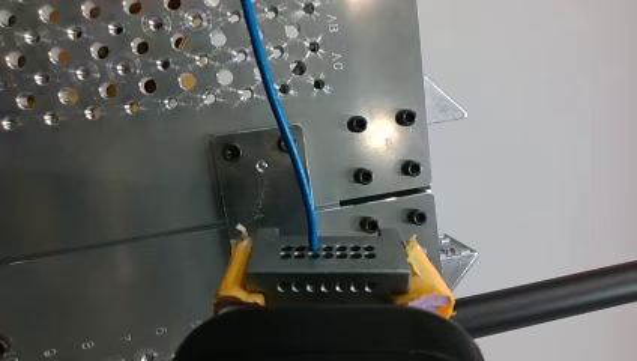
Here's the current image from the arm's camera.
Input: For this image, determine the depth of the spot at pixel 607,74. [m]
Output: 0.321 m, roughly.
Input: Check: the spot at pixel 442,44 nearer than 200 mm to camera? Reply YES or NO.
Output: NO.
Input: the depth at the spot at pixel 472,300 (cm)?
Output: The camera is 33.2 cm from the spot at pixel 472,300.
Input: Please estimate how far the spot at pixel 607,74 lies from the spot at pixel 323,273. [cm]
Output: My estimate is 30.6 cm.
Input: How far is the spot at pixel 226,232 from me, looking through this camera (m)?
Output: I'd estimate 0.256 m.
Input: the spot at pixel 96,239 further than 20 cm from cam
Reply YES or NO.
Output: YES.
